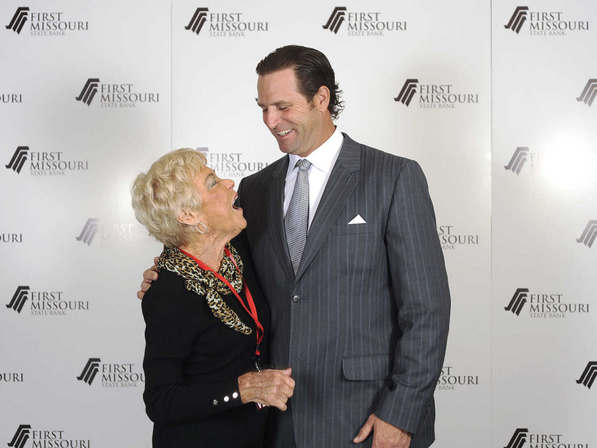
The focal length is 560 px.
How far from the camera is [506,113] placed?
11.0ft

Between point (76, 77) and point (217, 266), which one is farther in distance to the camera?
point (76, 77)

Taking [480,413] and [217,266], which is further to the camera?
[480,413]

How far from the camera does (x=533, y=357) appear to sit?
3350mm

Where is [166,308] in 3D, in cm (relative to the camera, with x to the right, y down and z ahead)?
(-39, 25, 167)

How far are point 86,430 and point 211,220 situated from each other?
2.29 metres

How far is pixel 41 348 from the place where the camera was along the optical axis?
11.3 ft

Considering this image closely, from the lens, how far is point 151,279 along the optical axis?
1.93 m

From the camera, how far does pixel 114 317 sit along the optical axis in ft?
11.3

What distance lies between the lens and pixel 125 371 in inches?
135

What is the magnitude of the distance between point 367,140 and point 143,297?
200 cm

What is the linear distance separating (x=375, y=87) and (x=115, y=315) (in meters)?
2.09

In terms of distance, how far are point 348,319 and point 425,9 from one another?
226 cm

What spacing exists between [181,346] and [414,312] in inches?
28.2

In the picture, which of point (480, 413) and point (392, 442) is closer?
point (392, 442)

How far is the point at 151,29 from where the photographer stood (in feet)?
11.1

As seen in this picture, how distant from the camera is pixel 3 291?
346cm

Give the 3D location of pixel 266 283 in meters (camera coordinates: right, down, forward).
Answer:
(-0.11, 0.21, 2.02)

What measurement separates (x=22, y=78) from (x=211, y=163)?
1276mm

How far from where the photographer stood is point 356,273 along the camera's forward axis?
183 centimetres

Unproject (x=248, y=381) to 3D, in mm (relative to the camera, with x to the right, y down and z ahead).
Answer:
(-146, 456, 1631)
